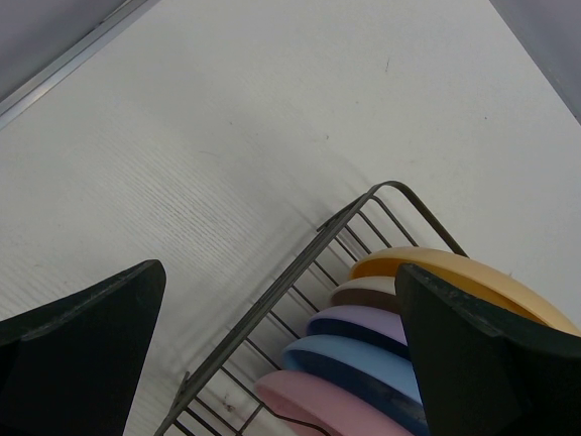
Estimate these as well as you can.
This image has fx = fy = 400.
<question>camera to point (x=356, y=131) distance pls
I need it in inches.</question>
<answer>16.1 inches</answer>
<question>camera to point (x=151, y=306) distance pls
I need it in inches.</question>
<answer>5.4 inches</answer>
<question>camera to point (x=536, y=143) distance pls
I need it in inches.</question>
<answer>19.9 inches</answer>
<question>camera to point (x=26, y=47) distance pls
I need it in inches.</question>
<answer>12.6 inches</answer>
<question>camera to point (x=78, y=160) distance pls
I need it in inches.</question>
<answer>12.4 inches</answer>
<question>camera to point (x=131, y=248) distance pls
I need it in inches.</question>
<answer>12.7 inches</answer>
